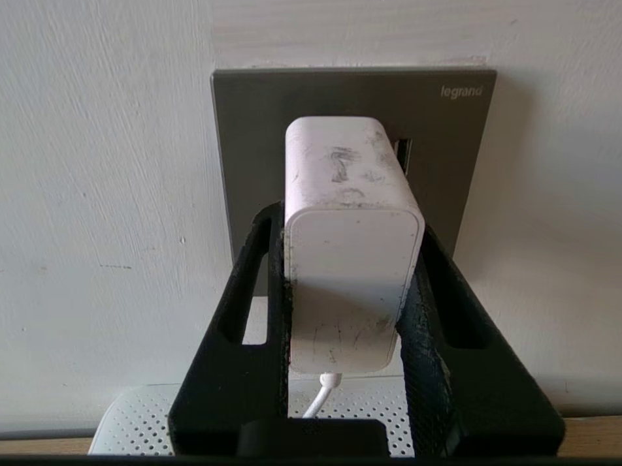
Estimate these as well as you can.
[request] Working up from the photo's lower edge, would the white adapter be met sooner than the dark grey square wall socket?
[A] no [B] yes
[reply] B
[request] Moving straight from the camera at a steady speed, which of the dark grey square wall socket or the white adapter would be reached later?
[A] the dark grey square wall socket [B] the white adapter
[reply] A
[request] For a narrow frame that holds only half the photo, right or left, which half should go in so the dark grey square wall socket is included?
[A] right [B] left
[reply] A
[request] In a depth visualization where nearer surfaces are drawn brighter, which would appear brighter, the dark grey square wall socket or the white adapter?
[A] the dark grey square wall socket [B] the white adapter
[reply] B
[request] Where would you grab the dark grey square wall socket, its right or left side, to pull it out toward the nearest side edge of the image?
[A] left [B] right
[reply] B
